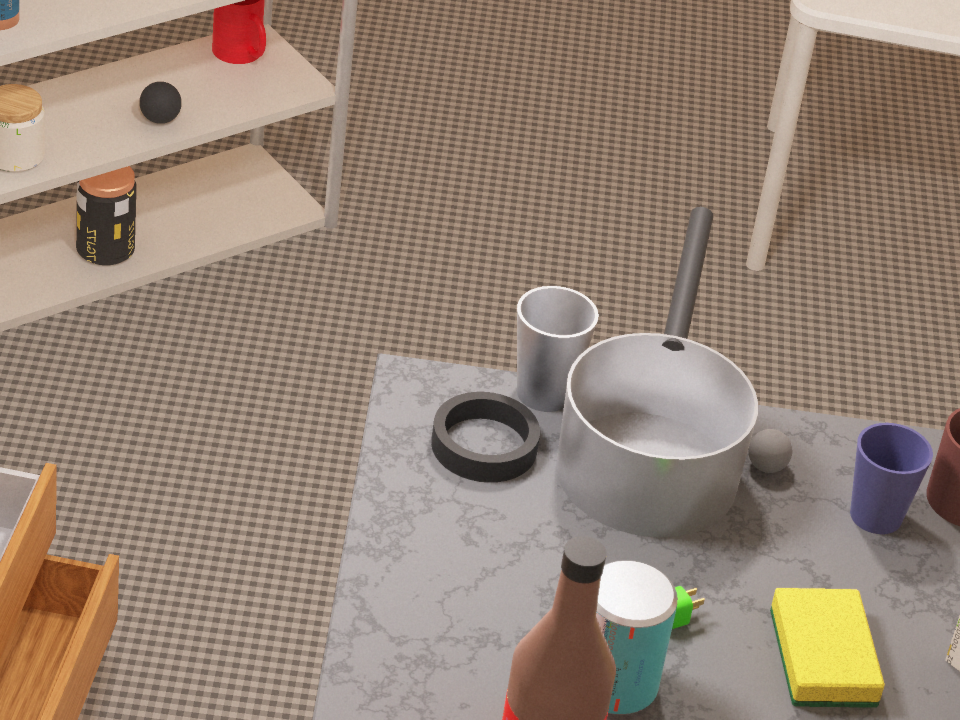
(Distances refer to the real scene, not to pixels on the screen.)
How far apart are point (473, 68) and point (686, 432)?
6.358ft

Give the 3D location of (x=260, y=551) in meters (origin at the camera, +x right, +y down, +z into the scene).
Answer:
(-0.281, 0.245, 3.313)

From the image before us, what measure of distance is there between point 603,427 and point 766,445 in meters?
0.15

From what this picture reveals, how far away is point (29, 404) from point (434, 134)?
0.90 metres

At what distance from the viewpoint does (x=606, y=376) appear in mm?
2352

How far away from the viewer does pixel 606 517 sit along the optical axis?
2.27 m

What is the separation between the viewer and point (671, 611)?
2.05m

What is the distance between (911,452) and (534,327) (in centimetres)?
36.2

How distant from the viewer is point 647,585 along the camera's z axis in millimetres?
2066

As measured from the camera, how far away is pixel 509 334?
3.71 meters

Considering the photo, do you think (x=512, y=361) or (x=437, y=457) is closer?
(x=437, y=457)

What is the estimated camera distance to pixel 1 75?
406.8 centimetres

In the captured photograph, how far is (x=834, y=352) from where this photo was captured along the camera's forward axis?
3.76 meters

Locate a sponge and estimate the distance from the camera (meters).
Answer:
(826, 648), 2.150 meters

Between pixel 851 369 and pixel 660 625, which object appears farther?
pixel 851 369

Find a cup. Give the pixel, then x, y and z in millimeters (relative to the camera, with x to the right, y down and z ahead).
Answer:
(550,343), at (63, -15, 2322)

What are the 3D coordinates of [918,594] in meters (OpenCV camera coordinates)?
(0.382, 0.204, 2.252)

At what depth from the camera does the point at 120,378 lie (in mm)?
3542

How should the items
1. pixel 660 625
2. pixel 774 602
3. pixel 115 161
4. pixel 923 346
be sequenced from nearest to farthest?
pixel 660 625, pixel 774 602, pixel 115 161, pixel 923 346
